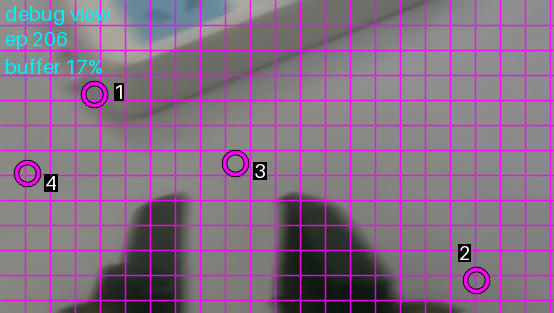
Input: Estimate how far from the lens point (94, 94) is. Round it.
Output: 19 cm.
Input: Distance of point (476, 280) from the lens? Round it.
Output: 17 cm.
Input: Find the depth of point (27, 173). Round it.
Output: 17 cm.
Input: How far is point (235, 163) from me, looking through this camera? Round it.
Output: 19 cm.
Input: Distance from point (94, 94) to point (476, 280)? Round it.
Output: 15 cm.
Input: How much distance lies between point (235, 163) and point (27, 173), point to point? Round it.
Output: 7 cm.
